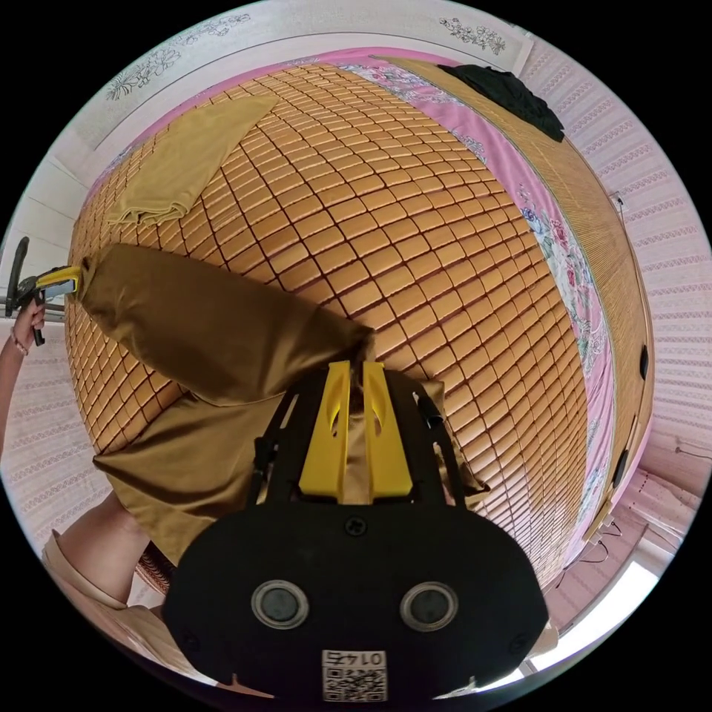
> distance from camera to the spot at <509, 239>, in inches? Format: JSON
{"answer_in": 8.3}
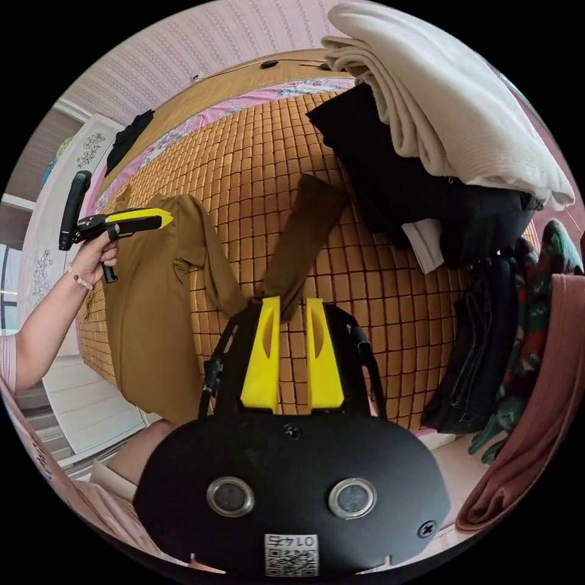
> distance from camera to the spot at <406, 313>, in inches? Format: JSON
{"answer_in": 8.1}
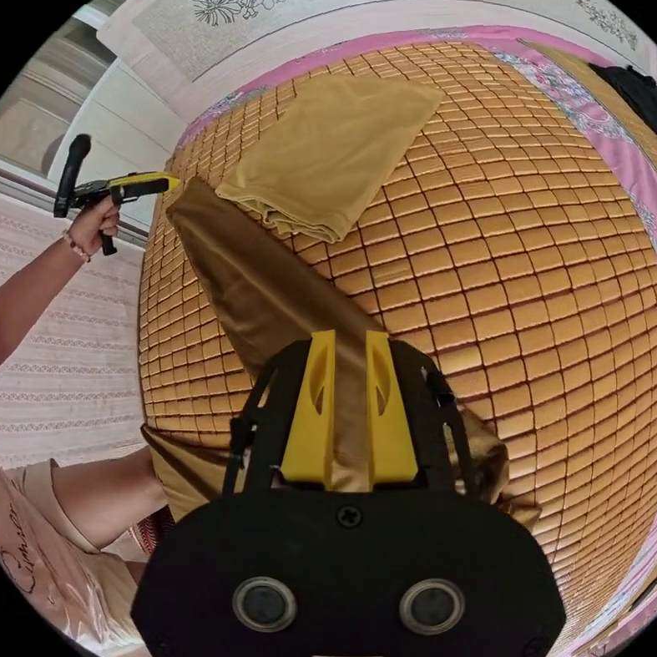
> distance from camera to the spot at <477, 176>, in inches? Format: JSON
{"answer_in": 7.6}
